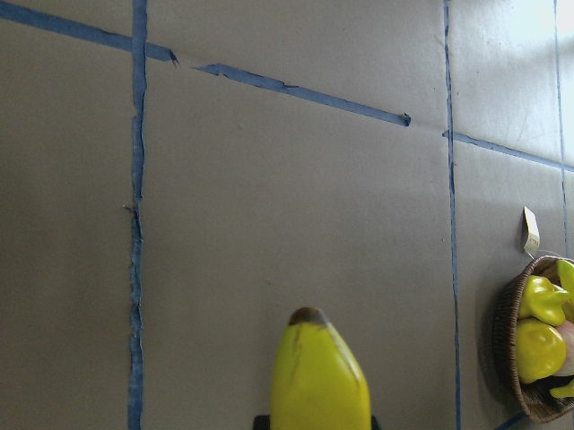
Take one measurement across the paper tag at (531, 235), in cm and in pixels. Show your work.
Real size ≈ 7.1 cm
Edges: (531, 210), (531, 254)
Apparent size = 254 − 210 = 44 px
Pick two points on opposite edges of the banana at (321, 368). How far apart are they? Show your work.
Real size ≈ 2.8 cm
Edges: (273, 368), (360, 368)
Apparent size = 360 − 273 = 87 px
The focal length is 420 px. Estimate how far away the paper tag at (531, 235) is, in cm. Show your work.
Distance = focal length × real size ÷ apparent size = 420 × 7.1 ÷ 44 = 67.8 cm
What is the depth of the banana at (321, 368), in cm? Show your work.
Distance = focal length × real size ÷ apparent size = 420 × 2.8 ÷ 87 = 13.5 cm
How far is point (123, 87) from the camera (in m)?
0.27
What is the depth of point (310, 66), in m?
0.38
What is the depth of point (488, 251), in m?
0.58
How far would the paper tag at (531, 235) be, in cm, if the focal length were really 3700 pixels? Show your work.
Distance = focal length × real size ÷ apparent size = 3700 × 7.1 ÷ 44 = 597.0 cm
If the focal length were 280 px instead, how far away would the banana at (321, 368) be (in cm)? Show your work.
Distance = focal length × real size ÷ apparent size = 280 × 2.8 ÷ 87 = 9.0 cm
